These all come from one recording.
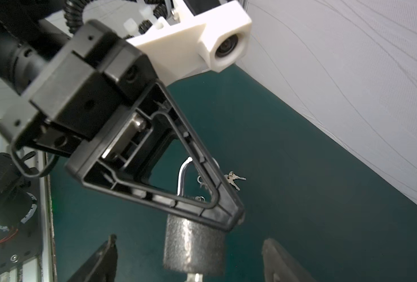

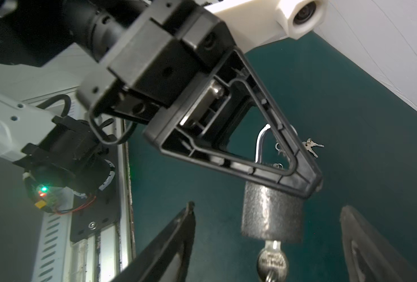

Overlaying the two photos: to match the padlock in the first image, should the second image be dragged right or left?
left
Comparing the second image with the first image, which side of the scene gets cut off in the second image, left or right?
right
